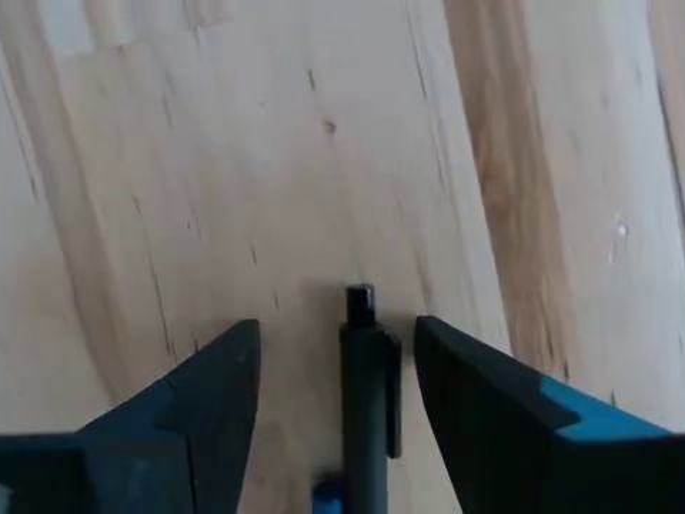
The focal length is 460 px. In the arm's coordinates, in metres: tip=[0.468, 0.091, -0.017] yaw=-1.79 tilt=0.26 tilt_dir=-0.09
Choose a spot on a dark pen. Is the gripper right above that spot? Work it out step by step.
Dark pen: pixel (366, 386)
Going straight down, the gripper lands at: (345, 336)
Gap right in the picture ≈ 0.002 m
Gap up in the picture ≈ -0.005 m
Picture right, in the arm's axes = (cos(yaw), sin(yaw)) = (cos(-1.79), sin(-1.79)) = (-0.217, -0.976)
Picture up, in the arm's axes = (-sin(yaw), cos(yaw)) = (0.976, -0.217)
Move = gap right × picture right + gap up × picture up = 0.002 × (-0.217, -0.976) + (-0.005) × (0.976, -0.217) = (-0.005, -0.001) m
New position = tip + move = (0.468, 0.091) + (-0.005, -0.001) = (0.463, 0.090) m
Length of the move = √((-0.005)² + (-0.001)²) = 0.005 m
Lined up (within 0.02 m)? 0.005 < 0.02, so yes
